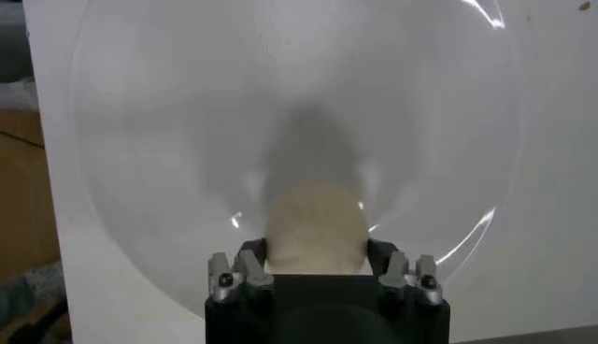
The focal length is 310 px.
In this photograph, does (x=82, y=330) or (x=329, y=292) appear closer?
(x=329, y=292)

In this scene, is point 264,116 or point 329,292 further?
point 264,116

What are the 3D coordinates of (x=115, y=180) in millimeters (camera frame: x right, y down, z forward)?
(-134, 2, 220)

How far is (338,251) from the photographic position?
0.739ft

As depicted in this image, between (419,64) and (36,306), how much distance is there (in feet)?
3.798

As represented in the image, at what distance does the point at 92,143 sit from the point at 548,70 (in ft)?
1.136

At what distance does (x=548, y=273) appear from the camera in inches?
10.45

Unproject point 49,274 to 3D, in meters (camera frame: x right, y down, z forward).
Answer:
(-0.744, 0.285, 0.901)

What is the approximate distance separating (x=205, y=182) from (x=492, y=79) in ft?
0.763

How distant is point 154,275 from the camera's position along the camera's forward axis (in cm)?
23.6

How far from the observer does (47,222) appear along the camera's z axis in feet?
3.090

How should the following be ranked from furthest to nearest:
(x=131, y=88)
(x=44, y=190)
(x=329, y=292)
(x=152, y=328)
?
(x=44, y=190) → (x=152, y=328) → (x=131, y=88) → (x=329, y=292)

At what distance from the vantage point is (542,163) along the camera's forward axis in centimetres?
25.1

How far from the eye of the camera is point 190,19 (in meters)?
0.216

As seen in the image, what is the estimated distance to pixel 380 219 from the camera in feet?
0.811

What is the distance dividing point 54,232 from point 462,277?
114.0 centimetres

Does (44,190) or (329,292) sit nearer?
(329,292)

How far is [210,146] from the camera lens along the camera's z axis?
232 millimetres

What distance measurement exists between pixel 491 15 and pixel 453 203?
5.64 inches

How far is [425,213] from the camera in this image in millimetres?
249

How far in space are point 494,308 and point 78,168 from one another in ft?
1.179

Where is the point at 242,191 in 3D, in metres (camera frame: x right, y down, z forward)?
(-0.046, 0.010, 0.238)

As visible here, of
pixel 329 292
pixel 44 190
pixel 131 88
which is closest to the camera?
pixel 329 292
